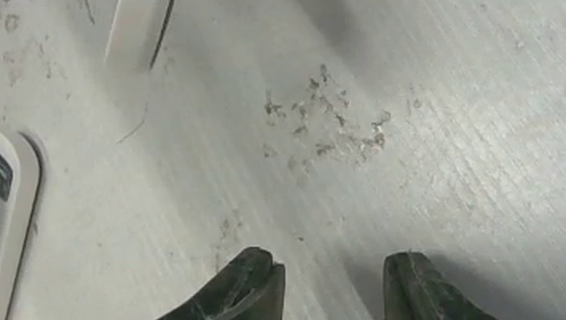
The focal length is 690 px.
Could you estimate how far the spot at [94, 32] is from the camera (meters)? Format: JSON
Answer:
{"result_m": 0.229}
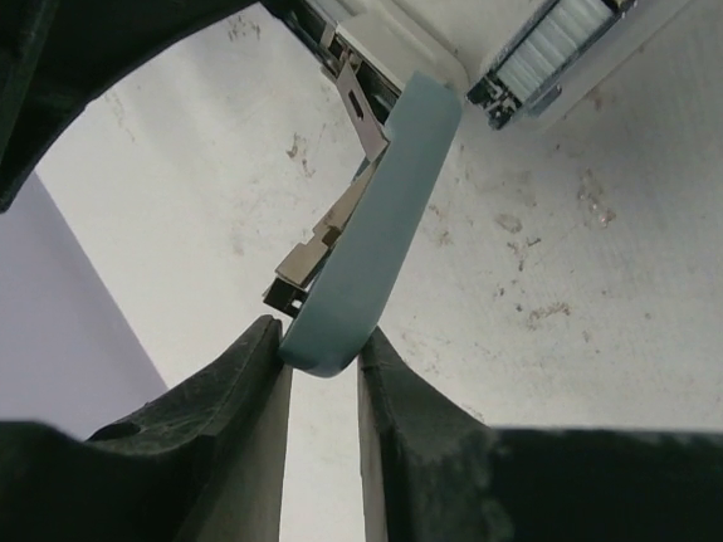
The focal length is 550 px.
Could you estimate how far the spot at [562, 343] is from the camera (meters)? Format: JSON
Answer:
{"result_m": 0.219}
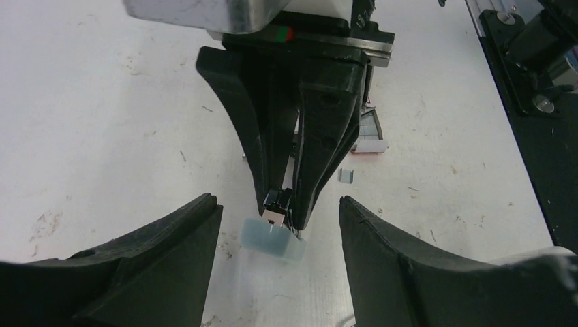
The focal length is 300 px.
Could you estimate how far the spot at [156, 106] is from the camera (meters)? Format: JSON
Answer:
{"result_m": 0.308}
